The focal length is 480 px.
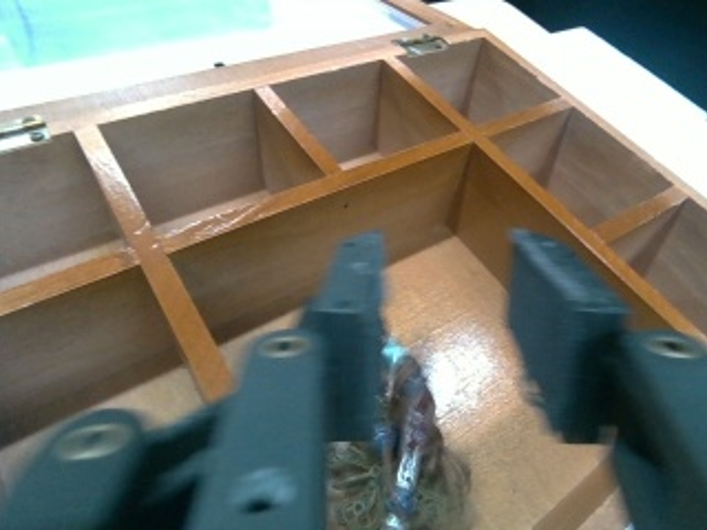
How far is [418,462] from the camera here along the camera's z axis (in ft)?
0.47

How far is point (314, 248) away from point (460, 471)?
92 millimetres

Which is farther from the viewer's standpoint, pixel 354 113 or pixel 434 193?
pixel 354 113

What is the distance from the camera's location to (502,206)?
0.614 ft

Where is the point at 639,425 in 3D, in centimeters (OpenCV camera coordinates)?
(4.0, 2.3, 6.4)

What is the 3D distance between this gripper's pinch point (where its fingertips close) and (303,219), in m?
0.07

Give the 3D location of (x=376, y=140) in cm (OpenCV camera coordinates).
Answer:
(1.2, -6.4, 24.5)

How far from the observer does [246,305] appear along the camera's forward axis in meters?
0.18

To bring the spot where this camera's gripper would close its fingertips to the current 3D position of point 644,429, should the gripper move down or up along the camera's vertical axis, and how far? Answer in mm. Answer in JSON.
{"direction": "down", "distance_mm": 16}

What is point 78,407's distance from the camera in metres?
0.16

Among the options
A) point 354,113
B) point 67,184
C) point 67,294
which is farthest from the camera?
point 354,113

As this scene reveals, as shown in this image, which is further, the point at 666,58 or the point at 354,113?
the point at 666,58

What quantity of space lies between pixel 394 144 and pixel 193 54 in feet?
0.49

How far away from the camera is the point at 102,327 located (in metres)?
0.15

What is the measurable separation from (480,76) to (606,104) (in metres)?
0.12

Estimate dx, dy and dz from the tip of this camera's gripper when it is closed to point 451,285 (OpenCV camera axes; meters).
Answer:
(0.022, 0.003, 0.094)

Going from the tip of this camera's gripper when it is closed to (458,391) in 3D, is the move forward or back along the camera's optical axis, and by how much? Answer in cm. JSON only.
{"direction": "forward", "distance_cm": 6.5}

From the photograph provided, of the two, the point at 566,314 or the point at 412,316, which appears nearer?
the point at 566,314

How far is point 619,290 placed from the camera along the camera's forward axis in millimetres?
154

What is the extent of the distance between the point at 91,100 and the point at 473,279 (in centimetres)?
16.4

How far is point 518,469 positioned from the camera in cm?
15.9

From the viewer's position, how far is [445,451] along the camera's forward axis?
0.520 ft

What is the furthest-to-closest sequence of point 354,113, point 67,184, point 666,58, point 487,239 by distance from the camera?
point 666,58 → point 354,113 → point 487,239 → point 67,184

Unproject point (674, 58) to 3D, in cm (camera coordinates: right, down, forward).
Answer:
(61.1, -39.3, 85.0)

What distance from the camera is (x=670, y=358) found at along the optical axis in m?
0.07

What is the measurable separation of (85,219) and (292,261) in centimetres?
8.4

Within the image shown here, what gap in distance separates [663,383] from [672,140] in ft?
1.01
